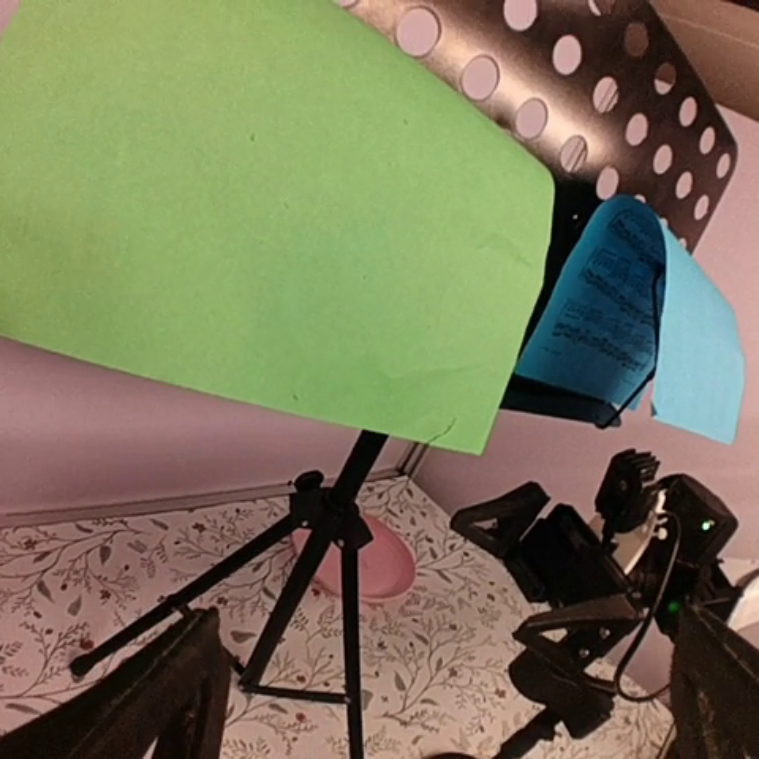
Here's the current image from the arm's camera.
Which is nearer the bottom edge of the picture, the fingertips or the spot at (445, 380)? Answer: the fingertips
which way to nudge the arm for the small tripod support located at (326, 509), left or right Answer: left
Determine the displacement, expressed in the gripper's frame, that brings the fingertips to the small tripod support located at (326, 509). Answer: 0.090 m left / 0.171 m down / 0.243 m forward
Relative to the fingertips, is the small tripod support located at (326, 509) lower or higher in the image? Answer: higher
